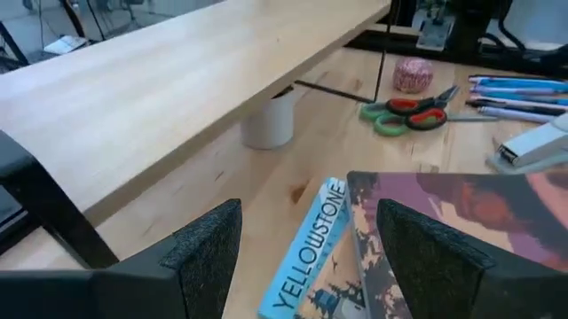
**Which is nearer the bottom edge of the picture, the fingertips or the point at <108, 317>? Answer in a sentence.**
The point at <108, 317> is closer to the bottom edge than the fingertips.

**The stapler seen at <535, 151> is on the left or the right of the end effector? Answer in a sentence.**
The stapler seen at <535, 151> lies to the gripper's right.

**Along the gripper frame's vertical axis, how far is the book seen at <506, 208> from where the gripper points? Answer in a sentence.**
The up/down move of the end effector in its own frame that lines it up with the book seen at <506, 208> is 7.0 centimeters down.

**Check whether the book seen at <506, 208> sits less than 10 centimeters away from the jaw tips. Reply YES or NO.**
NO

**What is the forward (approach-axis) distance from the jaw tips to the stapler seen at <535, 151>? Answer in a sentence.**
Along the tool axis, the stapler seen at <535, 151> sits beyond the tool tip by 21.6 centimeters.

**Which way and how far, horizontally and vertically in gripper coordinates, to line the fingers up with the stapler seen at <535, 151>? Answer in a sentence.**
To center the stapler seen at <535, 151> on the tool axis, the gripper moves 27.6 centimeters right and 4.4 centimeters down.

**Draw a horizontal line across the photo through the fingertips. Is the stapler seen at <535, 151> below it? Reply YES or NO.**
NO.

